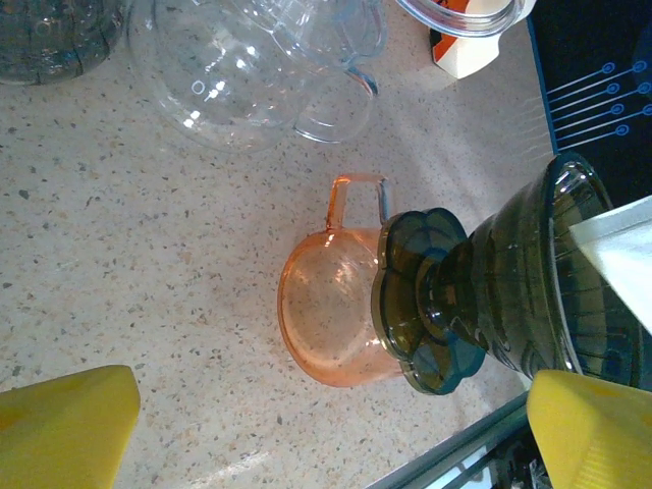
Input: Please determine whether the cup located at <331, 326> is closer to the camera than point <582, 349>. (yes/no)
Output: no
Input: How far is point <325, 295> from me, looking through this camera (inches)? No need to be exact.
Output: 11
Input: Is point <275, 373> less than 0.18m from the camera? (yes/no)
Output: no
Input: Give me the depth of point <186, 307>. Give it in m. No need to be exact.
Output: 0.21
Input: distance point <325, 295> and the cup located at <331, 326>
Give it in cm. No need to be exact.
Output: 2
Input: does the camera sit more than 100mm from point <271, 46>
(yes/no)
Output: yes
